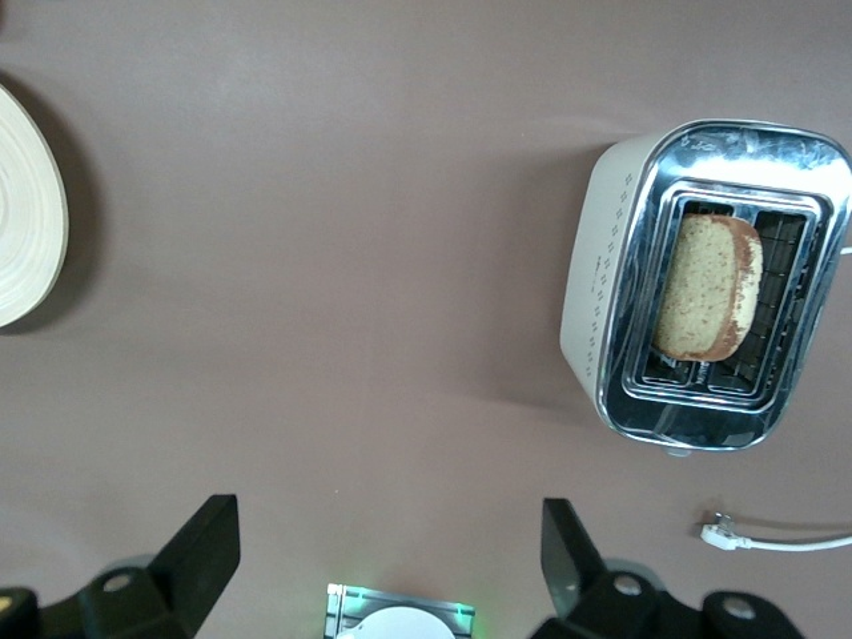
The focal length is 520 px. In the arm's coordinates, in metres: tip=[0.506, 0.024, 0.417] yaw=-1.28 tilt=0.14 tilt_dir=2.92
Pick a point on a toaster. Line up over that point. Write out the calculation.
Toaster: pixel (774, 176)
Going straight down, the gripper lands at: (440, 287)
Error right in the picture ≈ 0.239 m
Error up in the picture ≈ 0.110 m
Picture right, in the arm's axes = (cos(yaw), sin(yaw)) = (cos(-1.28), sin(-1.28)) = (0.287, -0.958)
Picture up, in the arm's axes = (-sin(yaw), cos(yaw)) = (0.958, 0.287)
Move = error right × picture right + error up × picture up = 0.239 × (0.287, -0.958) + 0.110 × (0.958, 0.287) = (0.174, -0.197) m
Target = tip + move = (0.506, 0.024) + (0.174, -0.197) = (0.680, -0.173) m
Distance to move = √(0.174² + (-0.197)²) = 0.263 m
Lined up to begin with (within 0.02 m)? 0.263 ≥ 0.02, so no
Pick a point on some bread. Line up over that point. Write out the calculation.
Bread: pixel (708, 306)
Going straight down, the gripper lands at: (440, 287)
Error right in the picture ≈ 0.193 m
Error up in the picture ≈ 0.023 m, after correcting for the viewing angle (in raw pixels, the point is below the landing spot)
Picture right, in the arm's axes = (cos(yaw), sin(yaw)) = (cos(-1.28), sin(-1.28)) = (0.287, -0.958)
Picture up, in the arm's axes = (-sin(yaw), cos(yaw)) = (0.958, 0.287)
Move = error right × picture right + error up × picture up = 0.193 × (0.287, -0.958) + 0.023 × (0.958, 0.287) = (0.077, -0.178) m
Target = tip + move = (0.506, 0.024) + (0.077, -0.178) = (0.583, -0.154) m
Distance to move = √(0.077² + (-0.178)²) = 0.194 m
Lined up to begin with (within 0.02 m)? 0.194 ≥ 0.02, so no
